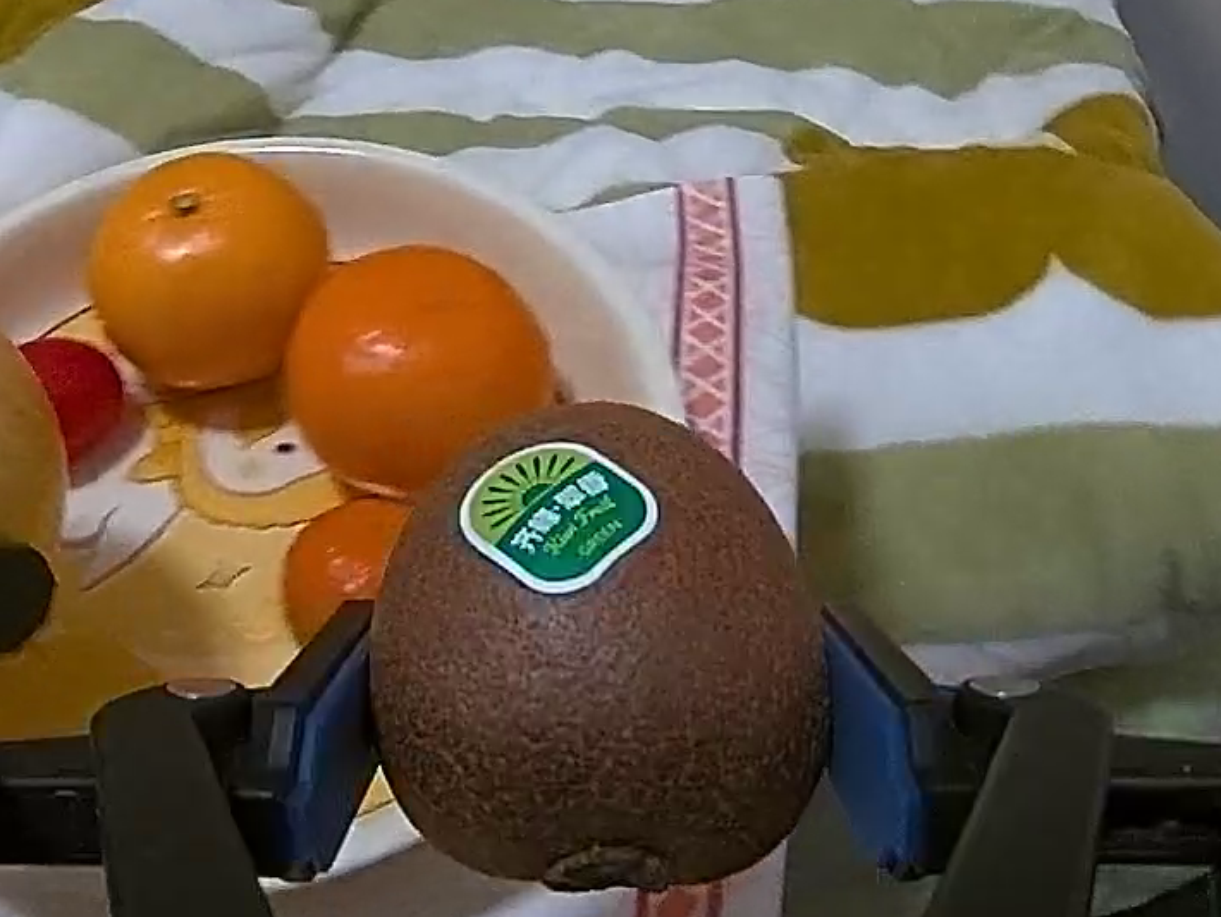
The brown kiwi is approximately 4.4 centimeters in width.
